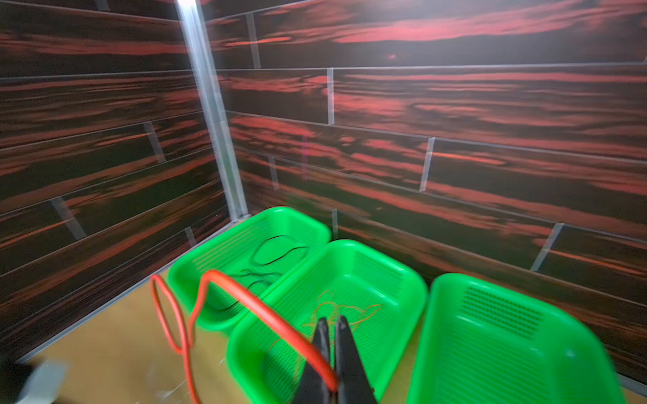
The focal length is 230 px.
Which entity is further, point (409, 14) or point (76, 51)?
point (76, 51)

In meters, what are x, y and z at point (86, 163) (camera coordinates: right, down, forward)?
(-0.591, -0.080, 0.545)

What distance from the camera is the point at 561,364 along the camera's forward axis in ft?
1.370

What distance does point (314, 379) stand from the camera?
66 mm

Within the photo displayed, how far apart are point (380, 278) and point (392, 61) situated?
0.454 meters

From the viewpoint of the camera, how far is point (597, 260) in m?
0.382

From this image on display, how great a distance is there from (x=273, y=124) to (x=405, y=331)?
57.0cm

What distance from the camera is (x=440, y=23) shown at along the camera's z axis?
1.174 ft

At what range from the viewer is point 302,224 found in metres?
0.721

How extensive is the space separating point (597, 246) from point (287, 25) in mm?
701

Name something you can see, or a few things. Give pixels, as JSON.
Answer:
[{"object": "separate red strand", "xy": [265, 310]}]

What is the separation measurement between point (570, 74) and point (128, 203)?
97.0 cm

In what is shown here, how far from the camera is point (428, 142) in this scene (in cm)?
44.0

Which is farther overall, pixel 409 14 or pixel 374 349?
pixel 374 349

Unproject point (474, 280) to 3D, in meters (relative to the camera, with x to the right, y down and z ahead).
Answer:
(0.316, 0.168, 0.496)

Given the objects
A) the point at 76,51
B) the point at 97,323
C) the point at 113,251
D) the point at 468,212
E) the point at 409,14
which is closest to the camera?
the point at 409,14

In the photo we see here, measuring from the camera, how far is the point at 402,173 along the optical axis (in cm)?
49.6

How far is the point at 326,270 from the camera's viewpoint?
23.51 inches
